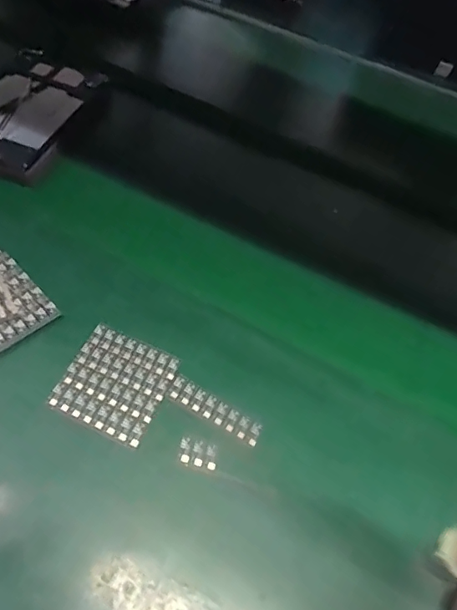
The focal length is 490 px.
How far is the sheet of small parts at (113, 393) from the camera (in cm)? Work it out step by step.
Edge pixels: (68, 365), (155, 411)
Actual size ≈ 9.6 cm
Size in pixels = √((155 - 68)² + (411 - 365)²) = 98 px
Depth = focal length × actual size / size in pixels = 490 × 9.6 / 98 = 48.0 cm
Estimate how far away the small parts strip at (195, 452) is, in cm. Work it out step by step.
Edge pixels: (179, 448), (216, 458)
Actual size ≈ 3.5 cm
Size in pixels = √((216 - 179)² + (458 - 448)²) = 38 px
Depth = focal length × actual size / size in pixels = 490 × 3.5 / 38 = 45.1 cm
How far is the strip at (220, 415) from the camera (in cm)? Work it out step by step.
Edge pixels: (171, 384), (258, 438)
Actual size ≈ 9.8 cm
Size in pixels = √((258 - 171)² + (438 - 384)²) = 102 px
Depth = focal length × actual size / size in pixels = 490 × 9.8 / 102 = 47.1 cm
